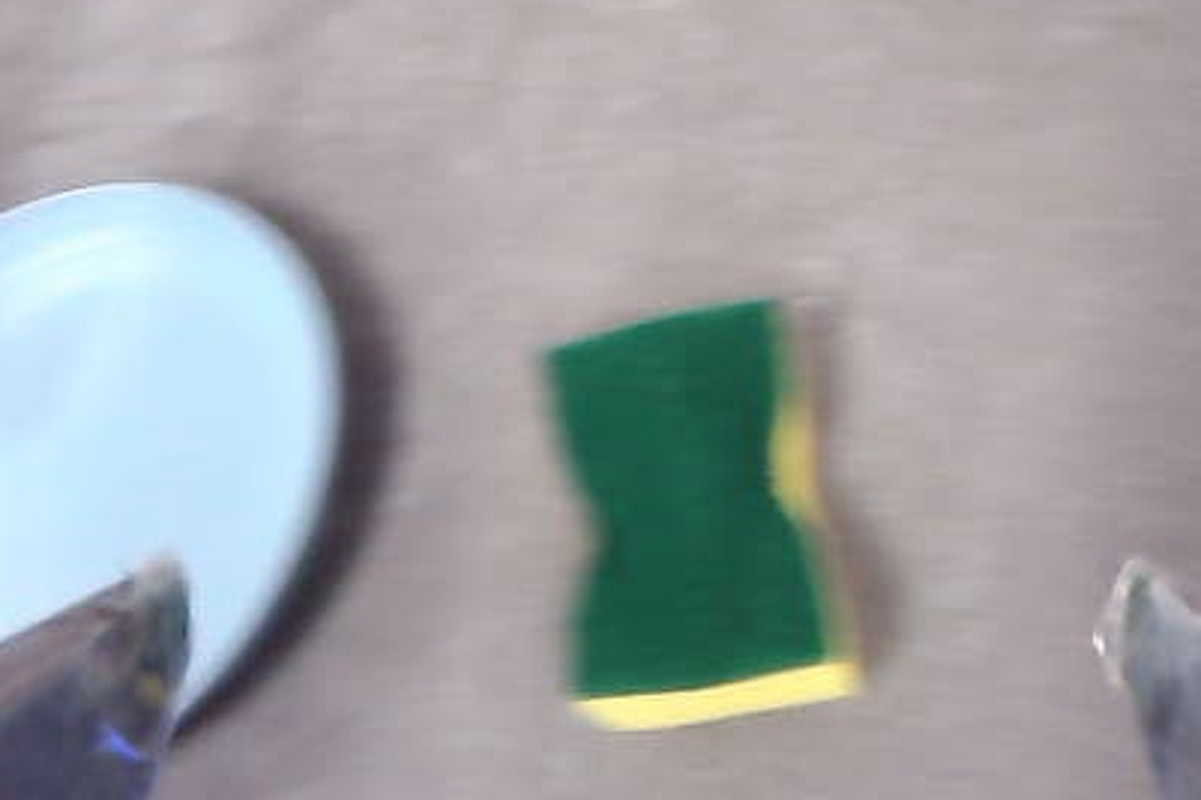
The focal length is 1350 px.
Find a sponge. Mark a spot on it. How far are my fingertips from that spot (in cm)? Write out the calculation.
Where the fingertips would meet: pixel (660, 601), depth ≈ 13.4 cm
Sponge: pixel (714, 615), depth ≈ 32.8 cm
Ahead = object depth - fingertip depth = 32.8 - 13.4 = 19.4 cm
Right of the fingertips ≈ 1.3 cm
Down from the fingertips ≈ 4.1 cm
Straight-line distance = √(ahead² + right² + down²) = √(19.4² + 1.3² + 4.1²) = 19.9 cm
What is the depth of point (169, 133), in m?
0.503
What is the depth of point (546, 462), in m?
0.396
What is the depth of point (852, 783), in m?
0.332
